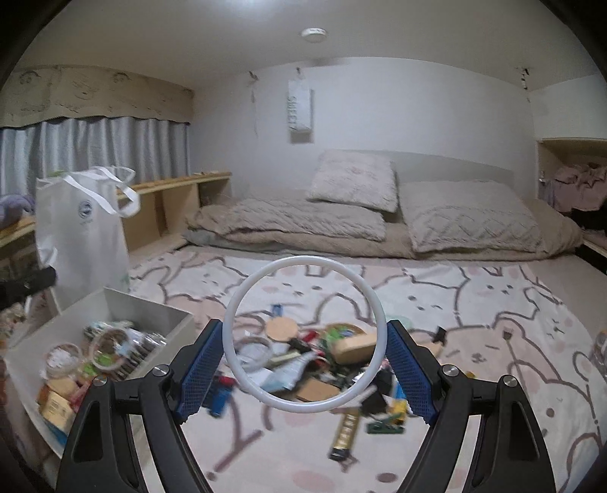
Camera distance of the gold stick? Reply in plain English.
Seen from the camera, the gold stick lies at a depth of 23.4 centimeters.

What width must the gripper clear to close on the cork disc? Reply in plain English.
Side to side, the width of the cork disc is about 6.6 centimeters.

Find the depth of the tan box. Reply in plain English.
From where the picture was taken, the tan box is about 33.0 centimeters away.

distance from camera to the folded blanket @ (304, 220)? Reply in plain English.
From the viewpoint of this photo, the folded blanket is 88.3 centimeters away.

Tell me the distance from the viewpoint to the cork disc. Reply in plain English.
The distance between the lens and the cork disc is 45.5 centimeters.

Depth estimate for the tape roll, please. Reply in plain English.
The estimated depth of the tape roll from the camera is 40.3 centimeters.

